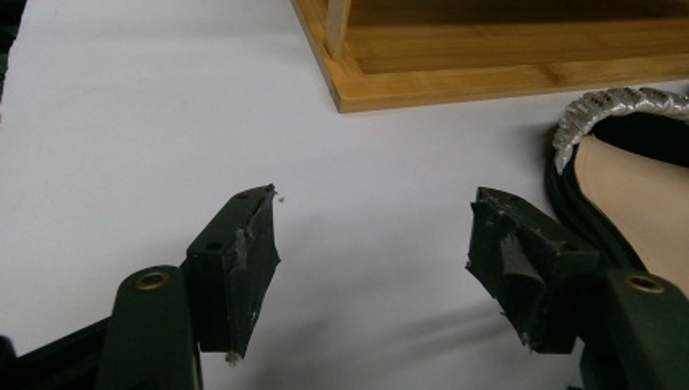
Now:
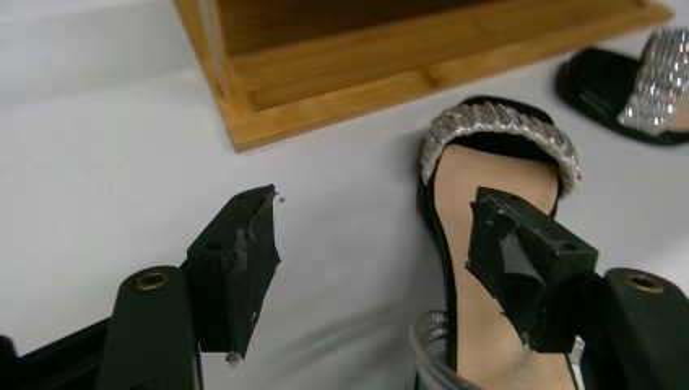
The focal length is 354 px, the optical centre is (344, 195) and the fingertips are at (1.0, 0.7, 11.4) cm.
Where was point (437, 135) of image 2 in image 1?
[584, 114]
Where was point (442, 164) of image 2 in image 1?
[581, 154]
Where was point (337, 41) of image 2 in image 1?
[447, 29]
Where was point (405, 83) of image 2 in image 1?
[525, 74]
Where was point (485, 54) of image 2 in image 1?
[609, 62]
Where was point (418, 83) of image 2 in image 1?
[539, 76]
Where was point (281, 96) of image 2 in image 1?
[390, 67]
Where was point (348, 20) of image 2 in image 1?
[457, 15]
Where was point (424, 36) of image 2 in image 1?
[540, 38]
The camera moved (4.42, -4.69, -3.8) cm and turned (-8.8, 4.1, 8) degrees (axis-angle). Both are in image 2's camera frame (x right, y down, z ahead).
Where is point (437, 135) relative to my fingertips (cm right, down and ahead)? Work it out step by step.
Same point in image 1: (584, 114)
Lens distortion: small
Corrected for the turn = (584, 114) rotated by (8.8, -4.1, -8) degrees = (543, 27)
Shift in y = 27 - 135 = -108 px
Pixels from centre = 27 - 195 = -168 px
Depth = (focal length * move down - pixels from centre * move ahead) / shift = (354 * (-4.69) - (-168) * (-3.8)) / (-108) = (-1660.26 - 638.4) / (-108) = -2298.66 / (-108) = 21.3 cm
Right of the camera = (x - centre x) * depth / focal length = (437 - 344) * 21.3 / 354 = 5.6 cm
Down from the camera = (y - centre y) * depth / focal length = (135 - 195) * 21.3 / 354 = -3.6 cm
Offset = (right, down, depth) - fingertips = (5.6, -3.6, 21.3) - (1.0, 0.7, 11.4) = (4.6, -4.3, 9.9) cm
Is that point where the fingertips would close? no
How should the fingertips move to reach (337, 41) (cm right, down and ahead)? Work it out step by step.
Same point in image 1: (447, 29)
Lens distortion: small
Corrected for the turn = (447, 29) rotated by (8.8, -4.1, -8) degrees = (399, -52)
Shift in y = -52 - 41 = -93 px
Pixels from centre = -52 - 195 = -247 px
Depth = (focal length * move down - pixels from centre * move ahead) / shift = (354 * (-4.69) - (-247) * (-3.8)) / (-93) = (-1660.26 - 938.6) / (-93) = -2598.86 / (-93) = 27.9 cm
Right of the camera = (x - centre x) * depth / focal length = (337 - 344) * 27.9 / 354 = -0.6 cm
Down from the camera = (y - centre y) * depth / focal length = (41 - 195) * 27.9 / 354 = -12.1 cm
Offset = (right, down, depth) - fingertips = (-0.6, -12.1, 27.9) - (1.0, 0.7, 11.4) = (-1.6, -12.8, 16.5) cm
Is that point where the fingertips would close? no
